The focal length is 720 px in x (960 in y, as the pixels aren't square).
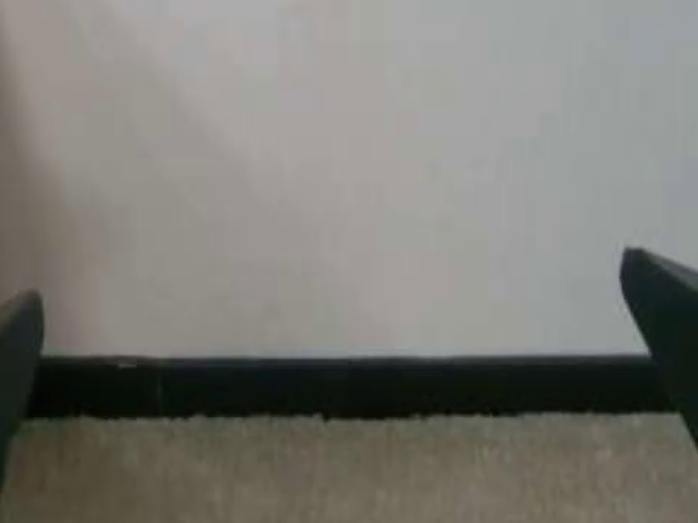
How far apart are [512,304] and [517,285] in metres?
0.017

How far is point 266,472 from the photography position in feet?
2.293

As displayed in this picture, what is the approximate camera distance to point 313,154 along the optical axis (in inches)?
25.87

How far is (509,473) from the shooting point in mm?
727

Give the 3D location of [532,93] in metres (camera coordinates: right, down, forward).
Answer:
(0.165, -0.116, 0.660)

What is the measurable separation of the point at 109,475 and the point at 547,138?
0.476m

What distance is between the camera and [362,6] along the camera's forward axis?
0.613 meters

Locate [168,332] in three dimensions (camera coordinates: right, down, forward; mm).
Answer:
(-182, 52, 708)

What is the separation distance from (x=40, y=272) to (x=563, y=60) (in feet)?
1.675

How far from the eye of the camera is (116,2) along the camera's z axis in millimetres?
587

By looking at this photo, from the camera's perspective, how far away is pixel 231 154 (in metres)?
0.648

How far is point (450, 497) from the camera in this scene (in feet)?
2.289

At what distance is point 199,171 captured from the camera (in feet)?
2.134

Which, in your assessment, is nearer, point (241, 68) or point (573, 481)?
point (241, 68)

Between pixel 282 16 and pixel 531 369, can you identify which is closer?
pixel 282 16

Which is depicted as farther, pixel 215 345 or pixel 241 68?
pixel 215 345

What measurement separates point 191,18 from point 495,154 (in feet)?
0.962

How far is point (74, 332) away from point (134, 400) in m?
0.081

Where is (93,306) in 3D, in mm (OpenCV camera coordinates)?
(-253, 32, 688)

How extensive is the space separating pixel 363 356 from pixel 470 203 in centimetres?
16.0

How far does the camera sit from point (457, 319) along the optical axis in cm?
73.7
